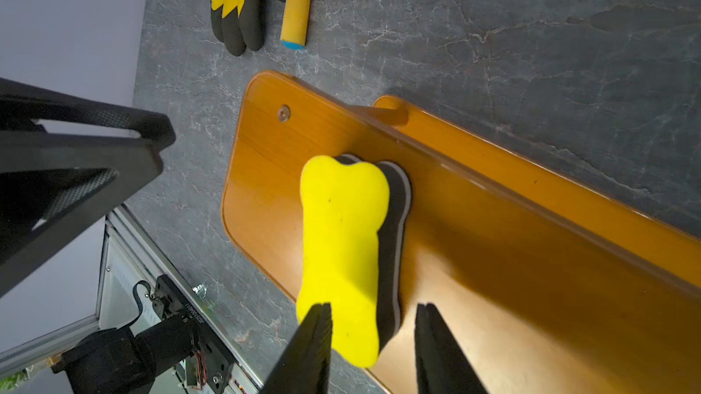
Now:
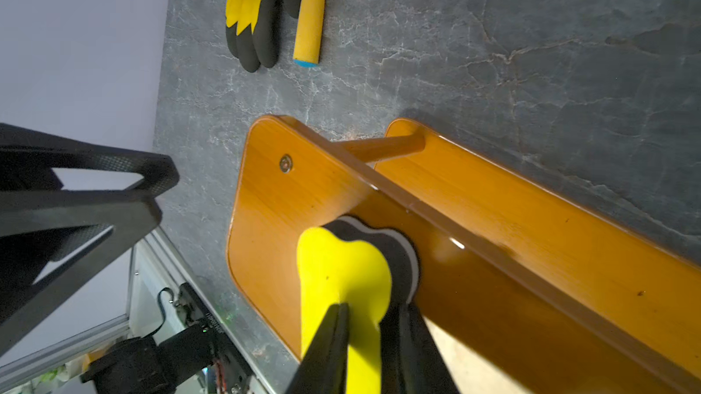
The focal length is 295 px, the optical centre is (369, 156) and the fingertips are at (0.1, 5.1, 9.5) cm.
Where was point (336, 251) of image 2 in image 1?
[338, 175]
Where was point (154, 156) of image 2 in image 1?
[151, 114]
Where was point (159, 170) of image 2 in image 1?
[155, 129]
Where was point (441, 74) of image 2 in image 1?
[422, 54]
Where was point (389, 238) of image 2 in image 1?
[385, 165]
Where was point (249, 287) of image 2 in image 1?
[245, 241]
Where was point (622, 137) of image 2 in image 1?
[581, 105]
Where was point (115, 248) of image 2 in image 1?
[118, 193]
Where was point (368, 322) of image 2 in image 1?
[366, 232]
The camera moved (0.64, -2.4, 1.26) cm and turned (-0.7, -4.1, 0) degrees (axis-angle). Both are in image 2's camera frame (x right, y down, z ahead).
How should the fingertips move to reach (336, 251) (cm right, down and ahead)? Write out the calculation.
Same point in image 1: (338, 175)
Lens distortion: small
Without the rotation = (338, 175) rotated by (0.7, 4.1, 0) degrees = (359, 171)
Shift in y = 171 − 251 = -80 px
Pixels from centre = 171 − 156 = 15 px
Depth = (focal length × move down − pixels from centre × move ahead) ÷ shift = (295 × (-2.4) − 15 × 1.26) ÷ (-80) = (-708 − 18.9) ÷ (-80) = -726.9 ÷ (-80) = 9.1 cm
Right of the camera = (x − centre x) × depth ÷ focal length = (336 − 369) × 9.1 ÷ 295 = -1.0 cm
Down from the camera = (y − centre y) × depth ÷ focal length = (251 − 156) × 9.1 ÷ 295 = 2.9 cm
From the fingertips = (right, down, depth) − fingertips = (-1.0, 2.9, 9.1) − (0.1, 5.1, 9.5) = (-1.1, -2.2, -0.4) cm
Is that point where the fingertips would close? no
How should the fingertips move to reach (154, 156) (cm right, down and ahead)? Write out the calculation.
Same point in image 1: (151, 114)
Lens distortion: small
Without the rotation = (151, 114) rotated by (0.7, 4.1, 0) degrees = (182, 112)
Shift in y = 112 − 156 = -44 px
Pixels from centre = 112 − 156 = -44 px
Depth = (focal length × move down − pixels from centre × move ahead) ÷ shift = (295 × (-2.4) − (-44) × 1.26) ÷ (-44) = (-708 − (-55.44)) ÷ (-44) = -652.56 ÷ (-44) = 14.8 cm
Right of the camera = (x − centre x) × depth ÷ focal length = (154 − 369) × 14.8 ÷ 295 = -10.8 cm
Down from the camera = (y − centre y) × depth ÷ focal length = (156 − 156) × 14.8 ÷ 295 = 0.0 cm
From the fingertips = (right, down, depth) − fingertips = (-10.8, 0.0, 14.8) − (0.1, 5.1, 9.5) = (-10.9, -5.1, 5.3) cm
Is that point where the fingertips would close? no
